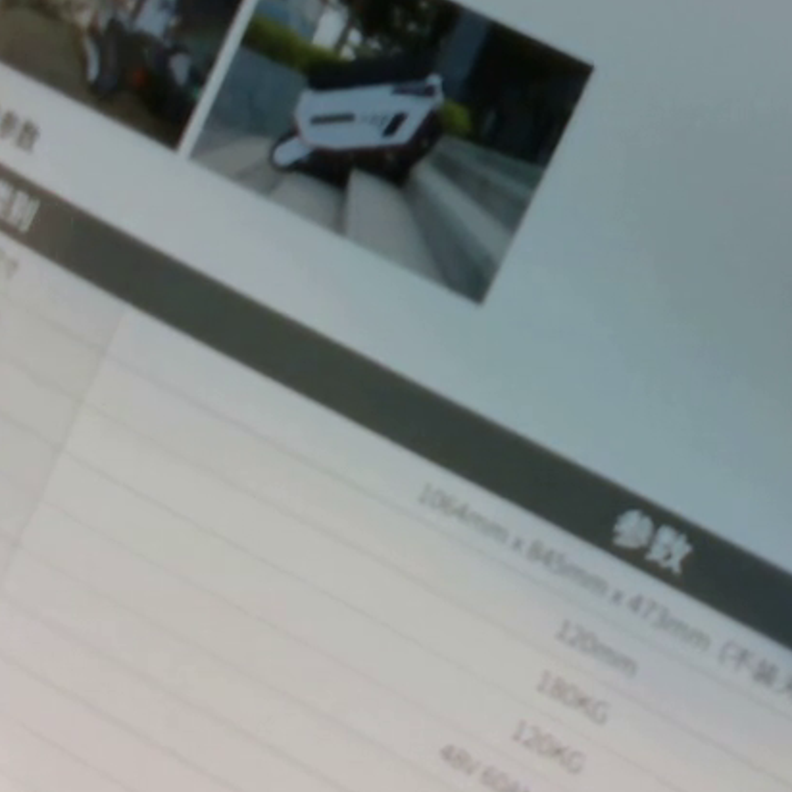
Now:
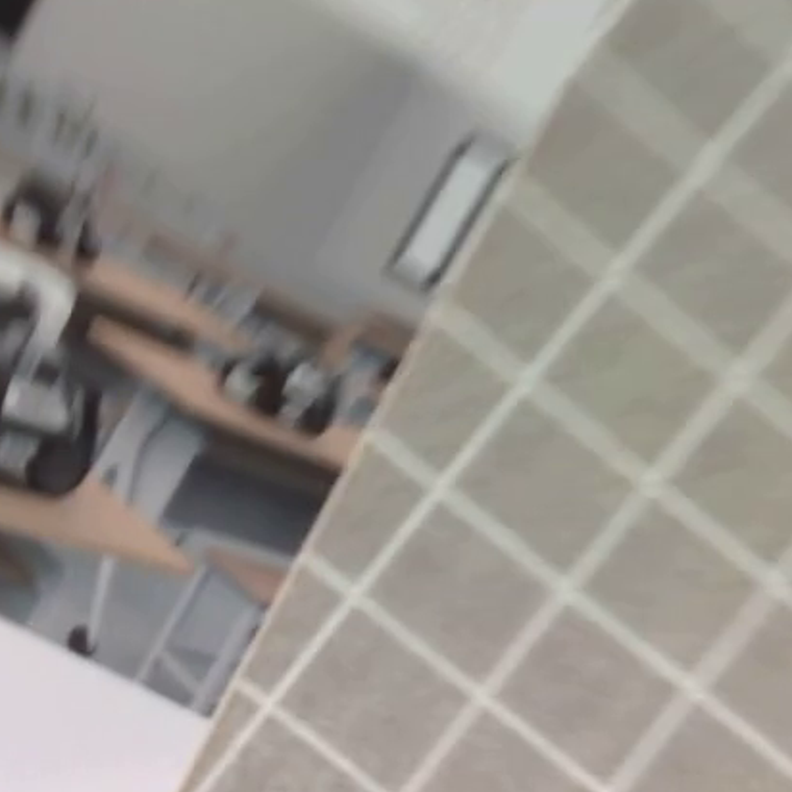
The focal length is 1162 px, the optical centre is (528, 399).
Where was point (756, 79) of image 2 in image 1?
out of view
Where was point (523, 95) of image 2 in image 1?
out of view
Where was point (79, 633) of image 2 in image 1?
out of view
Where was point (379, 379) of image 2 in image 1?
out of view
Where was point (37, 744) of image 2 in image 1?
out of view
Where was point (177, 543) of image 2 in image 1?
out of view
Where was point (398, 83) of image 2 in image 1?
out of view
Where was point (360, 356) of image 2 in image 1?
out of view
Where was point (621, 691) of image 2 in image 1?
out of view
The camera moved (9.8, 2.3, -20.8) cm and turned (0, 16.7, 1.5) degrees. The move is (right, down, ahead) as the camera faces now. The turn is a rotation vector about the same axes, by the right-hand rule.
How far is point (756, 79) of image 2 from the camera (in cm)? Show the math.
Same point in image 1: out of view, so can't triangulate
Depth: about 35.3 cm
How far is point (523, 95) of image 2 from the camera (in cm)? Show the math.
Same point in image 1: out of view, so can't triangulate
Depth: about 34.8 cm
